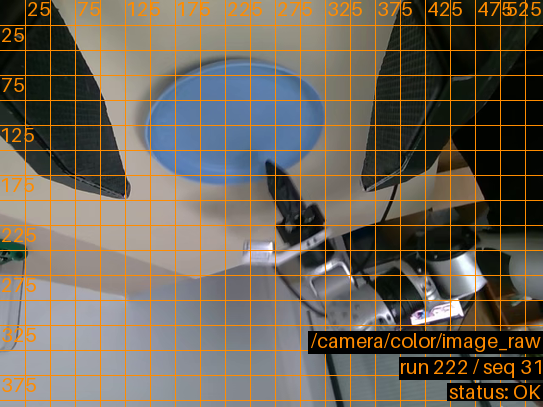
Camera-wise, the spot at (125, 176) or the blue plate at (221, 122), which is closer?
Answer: The spot at (125, 176).
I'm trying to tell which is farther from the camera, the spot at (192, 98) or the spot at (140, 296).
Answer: The spot at (140, 296).
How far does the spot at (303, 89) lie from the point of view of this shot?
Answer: 328 mm.
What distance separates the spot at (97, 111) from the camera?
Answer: 85 mm.
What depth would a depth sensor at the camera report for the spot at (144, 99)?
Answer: 313 mm.
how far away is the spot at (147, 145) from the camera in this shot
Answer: 371 mm.
